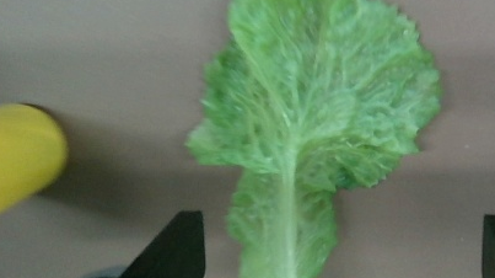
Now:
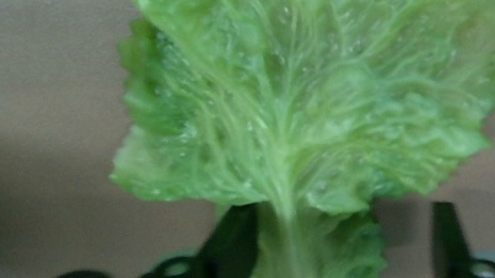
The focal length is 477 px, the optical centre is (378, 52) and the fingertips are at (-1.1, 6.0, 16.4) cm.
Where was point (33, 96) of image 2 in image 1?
[144, 100]
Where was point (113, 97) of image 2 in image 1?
[193, 102]
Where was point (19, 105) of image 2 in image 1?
[134, 105]
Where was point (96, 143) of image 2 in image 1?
[176, 130]
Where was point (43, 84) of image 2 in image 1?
[154, 92]
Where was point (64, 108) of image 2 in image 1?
[161, 108]
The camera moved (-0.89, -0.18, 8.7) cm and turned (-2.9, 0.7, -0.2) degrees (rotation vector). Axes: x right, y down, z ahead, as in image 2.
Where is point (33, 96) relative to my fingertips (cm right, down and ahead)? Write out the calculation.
In image 1: (144, 100)
Lens distortion: small
Without the rotation = (144, 100) rotated by (2.9, -0.7, 0.2) degrees = (138, 75)
Parallax in x = 138 − 33 = 105 px
Pixels from centre = 138 − 378 = -240 px
Depth = (focal length × move right − pixels from centre × move ahead) / parallax = (477 × (-0.89) − (-240) × 8.7) / 105 = (-424.53 − (-2088)) / 105 = 1663.47 / 105 = 15.8 cm
Right of the camera ≈ -11.6 cm
Down from the camera ≈ 1.5 cm
From the fingertips = (right, down, depth) − fingertips = (-11.6, 1.5, 15.8) − (-1.1, 6.0, 16.4) = (-10.5, -4.5, -0.6) cm
Is that point where the fingertips would close? no
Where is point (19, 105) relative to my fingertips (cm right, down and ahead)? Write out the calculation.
In image 1: (134, 105)
Lens distortion: small
Without the rotation = (134, 105) rotated by (2.9, -0.7, 0.2) degrees = (128, 80)
Parallax in x = 128 − 19 = 109 px
Pixels from centre = 128 − 378 = -250 px
Depth = (focal length × move right − pixels from centre × move ahead) / parallax = (477 × (-0.89) − (-250) × 8.7) / 109 = (-424.53 − (-2175)) / 109 = 1750.47 / 109 = 16.1 cm
Right of the camera ≈ -12.3 cm
Down from the camera ≈ 1.8 cm
From the fingertips = (right, down, depth) − fingertips = (-12.3, 1.8, 16.1) − (-1.1, 6.0, 16.4) = (-11.2, -4.2, -0.3) cm
Is that point where the fingertips would close? no
